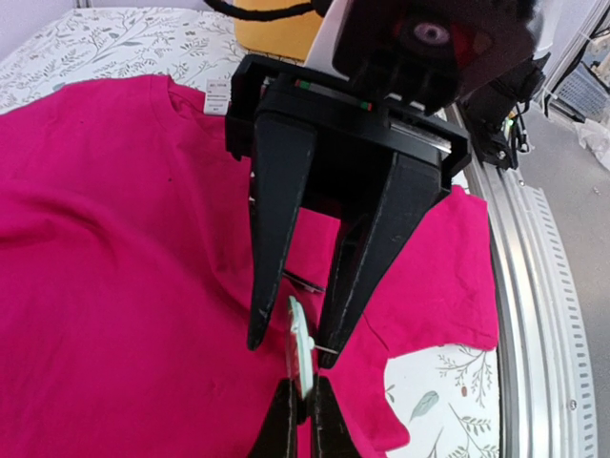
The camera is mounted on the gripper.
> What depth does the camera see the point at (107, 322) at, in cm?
18.2cm
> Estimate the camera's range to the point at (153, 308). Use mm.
196mm
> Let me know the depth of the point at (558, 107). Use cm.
60.6cm
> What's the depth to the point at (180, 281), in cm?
20.9cm
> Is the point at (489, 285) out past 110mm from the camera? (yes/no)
Yes
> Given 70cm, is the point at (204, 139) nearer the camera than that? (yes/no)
Yes
